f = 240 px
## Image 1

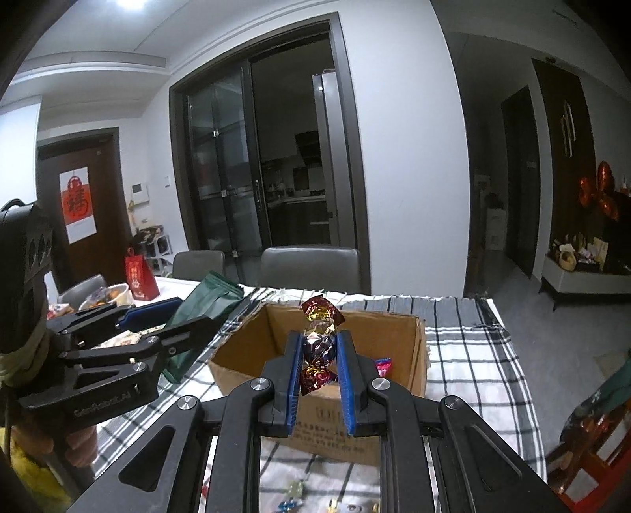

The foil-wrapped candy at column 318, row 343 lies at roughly 0.11 meters from the camera.
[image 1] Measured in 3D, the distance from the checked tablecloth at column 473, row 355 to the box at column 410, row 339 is 0.20 meters.
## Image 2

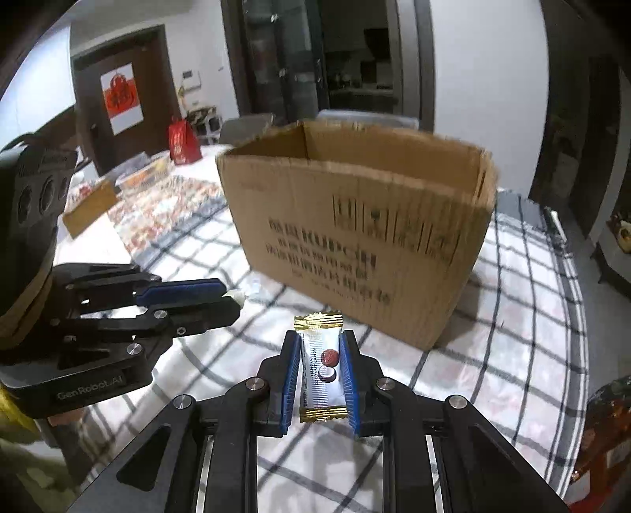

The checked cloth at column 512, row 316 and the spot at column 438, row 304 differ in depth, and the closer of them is the spot at column 438, row 304.
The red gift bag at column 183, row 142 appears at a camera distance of 0.73 meters.
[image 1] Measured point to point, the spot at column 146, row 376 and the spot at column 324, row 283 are 0.68 meters apart.
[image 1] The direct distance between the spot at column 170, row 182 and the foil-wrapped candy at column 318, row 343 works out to 2.24 meters.
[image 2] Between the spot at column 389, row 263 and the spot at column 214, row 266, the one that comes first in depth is the spot at column 389, row 263.
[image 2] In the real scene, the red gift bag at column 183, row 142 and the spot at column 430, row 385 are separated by 1.02 meters, point to point.
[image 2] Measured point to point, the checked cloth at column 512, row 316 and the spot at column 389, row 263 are 0.19 meters apart.
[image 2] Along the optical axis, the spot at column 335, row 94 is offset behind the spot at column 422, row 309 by 2.61 meters.
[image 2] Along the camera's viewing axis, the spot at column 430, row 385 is 0.18 meters out.
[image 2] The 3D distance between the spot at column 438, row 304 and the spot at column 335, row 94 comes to 3.65 meters.
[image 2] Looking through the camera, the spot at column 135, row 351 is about 0.07 meters away.
